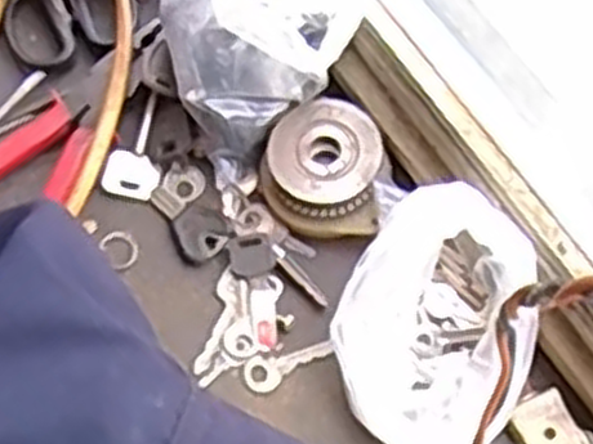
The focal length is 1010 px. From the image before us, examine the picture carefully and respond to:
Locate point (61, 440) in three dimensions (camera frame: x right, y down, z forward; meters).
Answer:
(-0.062, 0.058, 0.271)

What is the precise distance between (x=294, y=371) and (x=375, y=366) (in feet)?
0.130

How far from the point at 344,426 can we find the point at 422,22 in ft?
0.624

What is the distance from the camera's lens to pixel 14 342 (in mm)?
281

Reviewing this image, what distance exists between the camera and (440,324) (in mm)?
485

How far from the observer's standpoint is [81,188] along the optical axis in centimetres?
49.4

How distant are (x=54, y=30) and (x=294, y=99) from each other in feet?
0.484

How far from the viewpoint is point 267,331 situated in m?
0.486

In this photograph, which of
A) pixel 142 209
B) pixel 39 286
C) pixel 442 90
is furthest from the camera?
pixel 142 209

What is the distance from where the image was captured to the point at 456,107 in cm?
45.8

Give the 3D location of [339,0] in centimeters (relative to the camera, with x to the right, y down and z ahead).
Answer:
(2.0, -10.2, 46.2)

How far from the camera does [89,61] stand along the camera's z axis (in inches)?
21.20

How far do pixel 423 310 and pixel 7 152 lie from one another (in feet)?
0.725

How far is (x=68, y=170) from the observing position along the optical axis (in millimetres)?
503

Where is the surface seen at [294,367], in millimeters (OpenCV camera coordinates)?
(-1, 69, 483)

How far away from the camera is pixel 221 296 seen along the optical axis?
1.617 ft

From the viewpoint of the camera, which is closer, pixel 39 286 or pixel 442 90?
pixel 39 286

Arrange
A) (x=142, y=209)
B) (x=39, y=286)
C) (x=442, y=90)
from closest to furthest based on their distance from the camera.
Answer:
(x=39, y=286) < (x=442, y=90) < (x=142, y=209)

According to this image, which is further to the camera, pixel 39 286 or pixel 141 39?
pixel 141 39

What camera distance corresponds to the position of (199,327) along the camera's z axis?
0.489 metres

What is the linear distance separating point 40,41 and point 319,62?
0.178 meters

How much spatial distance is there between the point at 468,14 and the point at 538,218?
0.326 feet
